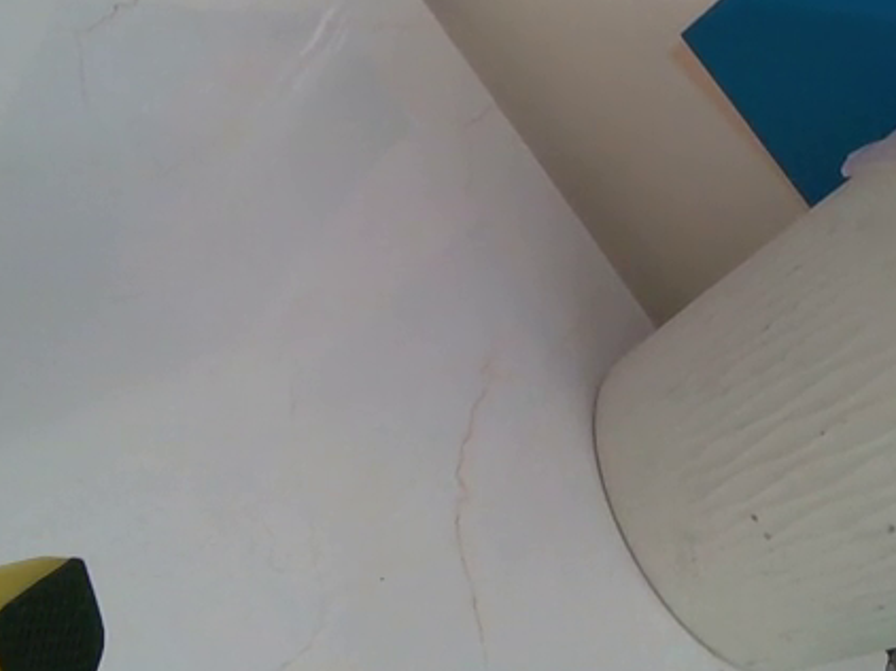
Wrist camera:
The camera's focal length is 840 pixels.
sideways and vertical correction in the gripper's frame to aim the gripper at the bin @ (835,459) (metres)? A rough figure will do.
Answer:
0.16 metres to the right, 0.17 metres down
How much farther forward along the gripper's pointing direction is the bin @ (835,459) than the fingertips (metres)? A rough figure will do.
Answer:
0.25 metres
